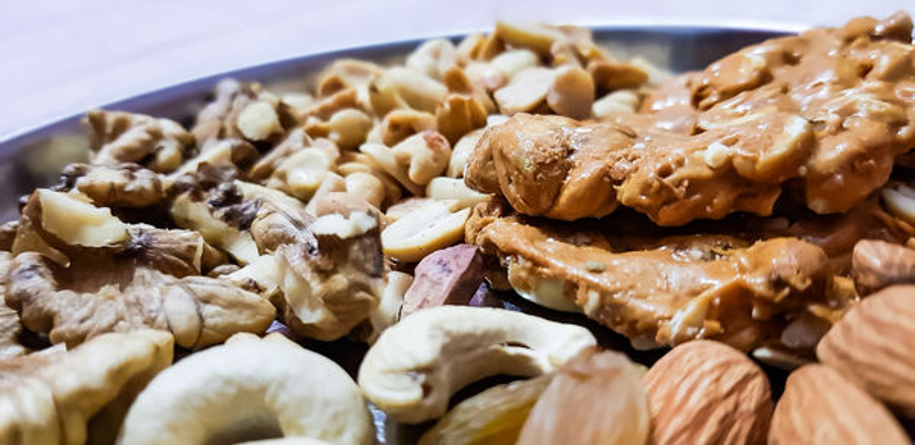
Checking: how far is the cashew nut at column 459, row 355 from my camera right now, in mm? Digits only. 113
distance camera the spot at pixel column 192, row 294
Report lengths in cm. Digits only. 12.6
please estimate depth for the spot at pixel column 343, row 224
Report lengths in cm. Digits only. 12.3
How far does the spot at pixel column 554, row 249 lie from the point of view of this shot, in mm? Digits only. 131
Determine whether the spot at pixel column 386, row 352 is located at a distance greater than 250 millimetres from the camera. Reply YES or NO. NO
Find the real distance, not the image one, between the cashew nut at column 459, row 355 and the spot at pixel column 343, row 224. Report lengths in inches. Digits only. 0.9
